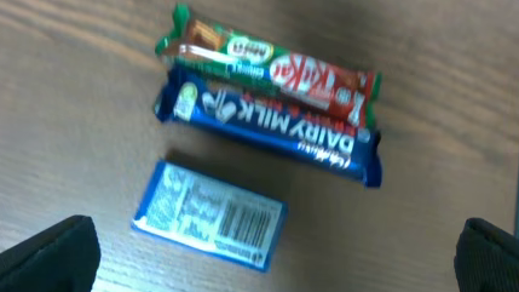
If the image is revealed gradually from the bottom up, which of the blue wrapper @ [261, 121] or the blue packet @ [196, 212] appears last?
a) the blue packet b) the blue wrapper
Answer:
b
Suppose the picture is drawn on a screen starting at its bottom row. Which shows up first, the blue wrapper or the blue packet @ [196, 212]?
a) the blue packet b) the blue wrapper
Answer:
a
